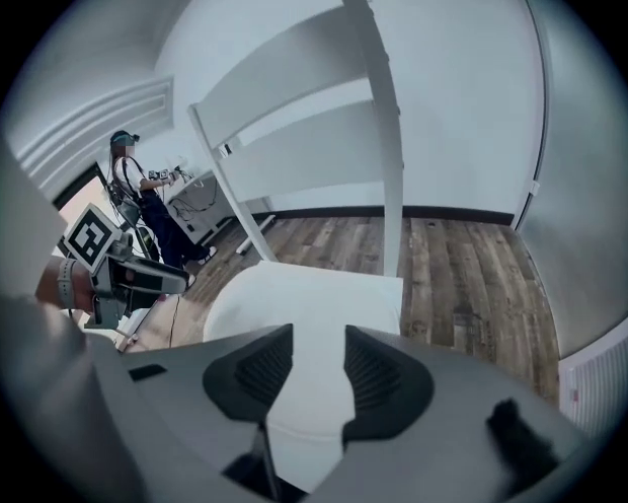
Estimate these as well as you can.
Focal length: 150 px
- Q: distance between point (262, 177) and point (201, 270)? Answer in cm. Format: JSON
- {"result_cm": 183.2}
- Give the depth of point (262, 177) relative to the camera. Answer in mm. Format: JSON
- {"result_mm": 263}
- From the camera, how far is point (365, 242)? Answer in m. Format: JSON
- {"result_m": 1.032}
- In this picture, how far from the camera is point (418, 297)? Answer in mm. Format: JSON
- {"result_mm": 643}
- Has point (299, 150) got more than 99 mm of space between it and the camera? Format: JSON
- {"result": true}
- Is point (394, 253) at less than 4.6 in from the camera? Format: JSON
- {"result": false}
